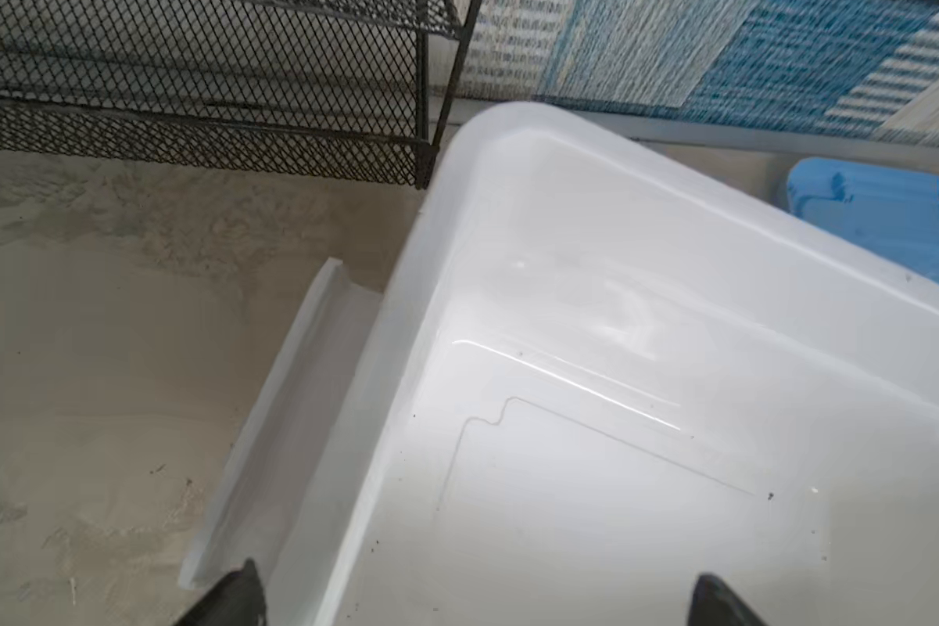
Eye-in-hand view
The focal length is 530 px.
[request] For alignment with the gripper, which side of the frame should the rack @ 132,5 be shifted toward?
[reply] right
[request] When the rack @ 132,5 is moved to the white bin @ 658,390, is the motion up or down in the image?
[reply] down
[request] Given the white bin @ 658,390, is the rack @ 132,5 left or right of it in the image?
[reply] left
